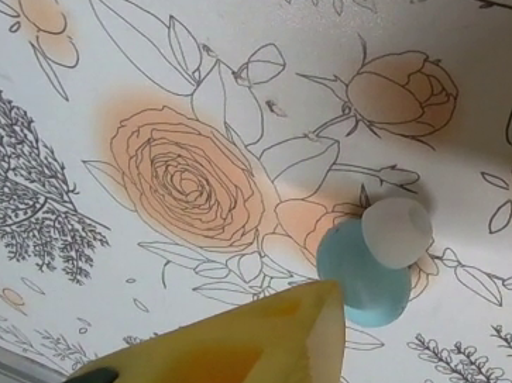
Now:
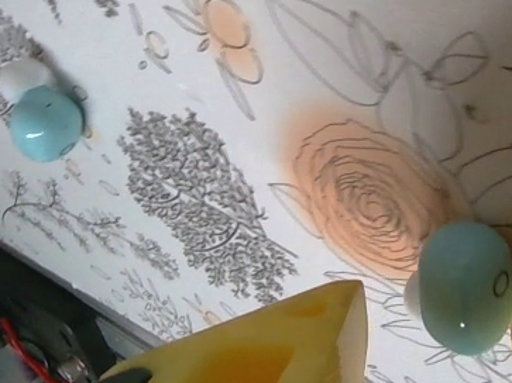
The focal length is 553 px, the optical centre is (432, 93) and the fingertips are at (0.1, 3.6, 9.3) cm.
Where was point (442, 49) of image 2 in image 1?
[248, 55]
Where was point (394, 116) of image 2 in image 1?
[206, 106]
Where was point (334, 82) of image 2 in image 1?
[151, 73]
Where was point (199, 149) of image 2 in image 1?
[5, 126]
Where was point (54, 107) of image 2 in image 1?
out of view
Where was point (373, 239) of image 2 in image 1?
[186, 212]
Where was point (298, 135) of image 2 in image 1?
[114, 118]
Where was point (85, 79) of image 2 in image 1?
out of view
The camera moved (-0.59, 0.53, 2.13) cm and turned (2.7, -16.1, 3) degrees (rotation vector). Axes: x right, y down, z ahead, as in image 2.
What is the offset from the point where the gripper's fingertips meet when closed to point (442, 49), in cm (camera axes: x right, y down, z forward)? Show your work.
Same point in image 1: (248, 55)
Lens distortion: small
With the camera's turn undone = (248, 55) rotated by (-2.7, 16.1, -3) degrees = (409, 88)
Disparity in y = 88 − 49 = 39 px
Pixels from centre = 88 − 93 = -5 px
Depth = (focal length × move down − pixels from centre × move ahead) / disparity = (553 × 0.53 − (-5) × 2.13) / 39 = (293.09 − (-10.65)) / 39 = 303.74 / 39 = 7.8 cm
Right of the camera = (x − centre x) × depth / focal length = (442 − 432) × 7.8 / 553 = 0.1 cm
Down from the camera = (y − centre y) × depth / focal length = (49 − 93) × 7.8 / 553 = -0.6 cm
From the fingertips = (right, down, depth) − fingertips = (0.1, -0.6, 7.8) − (0.1, 3.6, 9.3) = (0.0, -4.2, -1.5) cm
If I closed now, would that point be between the fingertips? no
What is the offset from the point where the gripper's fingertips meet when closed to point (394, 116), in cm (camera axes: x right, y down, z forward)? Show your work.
Same point in image 1: (206, 106)
Lens distortion: small
With the camera's turn undone = (206, 106) rotated by (-2.7, 16.1, -3) degrees = (374, 138)
Disparity in y = 138 − 116 = 22 px
Pixels from centre = 138 − 93 = 45 px
Depth = (focal length × move down − pixels from centre × move ahead) / disparity = (553 × 0.53 − 45 × 2.13) / 22 = (293.09 − 95.85) / 22 = 197.24 / 22 = 9.0 cm
Right of the camera = (x − centre x) × depth / focal length = (394 − 432) × 9.0 / 553 = -0.6 cm
Down from the camera = (y − centre y) × depth / focal length = (116 − 93) × 9.0 / 553 = 0.4 cm
From the fingertips = (right, down, depth) − fingertips = (-0.6, 0.4, 9.0) − (0.1, 3.6, 9.3) = (-0.7, -3.2, -0.3) cm
If I closed now, would that point be between the fingertips? no
